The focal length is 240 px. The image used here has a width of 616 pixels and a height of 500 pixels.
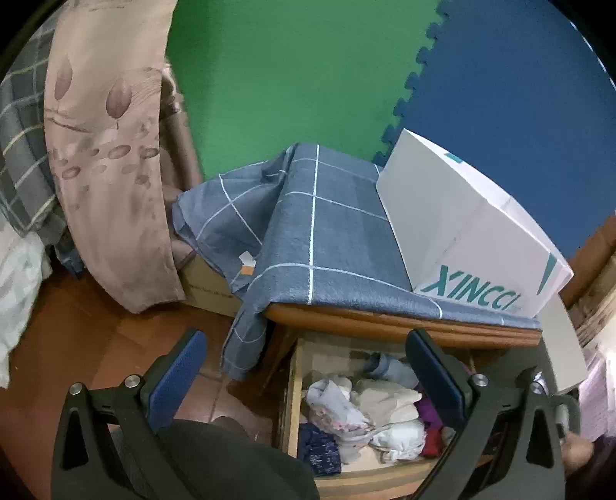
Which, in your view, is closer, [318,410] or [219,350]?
[318,410]

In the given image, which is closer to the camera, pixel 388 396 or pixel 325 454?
pixel 325 454

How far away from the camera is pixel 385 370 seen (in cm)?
35.0

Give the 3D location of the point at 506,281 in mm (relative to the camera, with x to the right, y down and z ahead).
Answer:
(220, 22, 193)

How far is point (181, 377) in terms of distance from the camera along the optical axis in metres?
0.078

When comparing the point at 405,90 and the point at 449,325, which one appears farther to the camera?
the point at 405,90

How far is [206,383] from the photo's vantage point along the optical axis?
505 millimetres

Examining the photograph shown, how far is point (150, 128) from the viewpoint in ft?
1.132

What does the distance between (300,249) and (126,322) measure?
0.644m

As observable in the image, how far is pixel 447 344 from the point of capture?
0.208 metres

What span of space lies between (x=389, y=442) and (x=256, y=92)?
2.396 ft

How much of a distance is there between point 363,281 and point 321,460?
240 millimetres

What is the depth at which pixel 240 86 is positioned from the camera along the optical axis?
42.8 centimetres

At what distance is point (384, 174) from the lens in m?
0.344

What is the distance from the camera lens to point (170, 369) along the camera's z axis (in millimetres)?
72

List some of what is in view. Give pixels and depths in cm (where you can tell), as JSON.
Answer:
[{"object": "pink floral quilt", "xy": [108, 154]}, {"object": "white XINCCI box", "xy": [474, 239], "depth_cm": 16.4}, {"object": "blue checked cloth", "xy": [320, 239], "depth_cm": 22.7}, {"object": "drawer", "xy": [295, 389], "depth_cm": 26.7}]

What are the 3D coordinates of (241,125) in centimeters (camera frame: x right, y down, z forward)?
(-15.7, -33.0, 49.1)

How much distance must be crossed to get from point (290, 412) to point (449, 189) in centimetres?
30.2
